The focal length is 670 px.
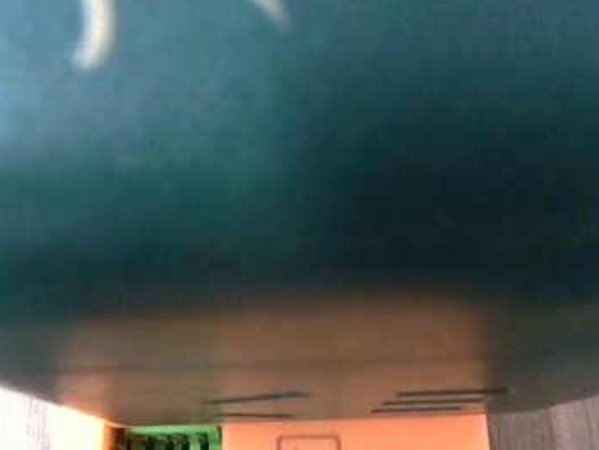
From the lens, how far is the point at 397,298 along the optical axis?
42 mm

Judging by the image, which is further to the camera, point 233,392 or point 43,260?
point 233,392

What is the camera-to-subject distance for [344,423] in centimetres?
8.5

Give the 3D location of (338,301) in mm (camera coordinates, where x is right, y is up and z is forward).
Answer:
(2, -5, 42)

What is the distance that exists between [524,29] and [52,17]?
0.027 metres

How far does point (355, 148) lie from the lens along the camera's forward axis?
0.125 ft

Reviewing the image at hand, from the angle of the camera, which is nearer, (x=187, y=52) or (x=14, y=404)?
(x=187, y=52)

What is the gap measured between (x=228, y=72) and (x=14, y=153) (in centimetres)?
1.3

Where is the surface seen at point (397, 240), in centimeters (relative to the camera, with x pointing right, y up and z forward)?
(0.6, -0.1, 3.9)

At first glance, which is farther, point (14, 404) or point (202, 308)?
point (14, 404)

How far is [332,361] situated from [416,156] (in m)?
0.022

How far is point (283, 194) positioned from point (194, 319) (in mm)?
11

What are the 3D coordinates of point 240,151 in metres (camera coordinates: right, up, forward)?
(-0.003, 0.004, 0.038)

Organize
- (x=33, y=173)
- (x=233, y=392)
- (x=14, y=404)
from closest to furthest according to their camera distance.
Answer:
(x=33, y=173)
(x=233, y=392)
(x=14, y=404)

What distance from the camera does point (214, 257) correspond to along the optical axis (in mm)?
39

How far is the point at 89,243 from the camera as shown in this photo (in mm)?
38

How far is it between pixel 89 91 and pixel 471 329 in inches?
1.15

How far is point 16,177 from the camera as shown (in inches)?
1.46

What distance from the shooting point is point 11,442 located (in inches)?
4.13

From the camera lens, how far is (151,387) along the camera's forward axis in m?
0.062

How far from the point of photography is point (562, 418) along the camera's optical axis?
108mm

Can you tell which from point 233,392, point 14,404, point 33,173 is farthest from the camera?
point 14,404
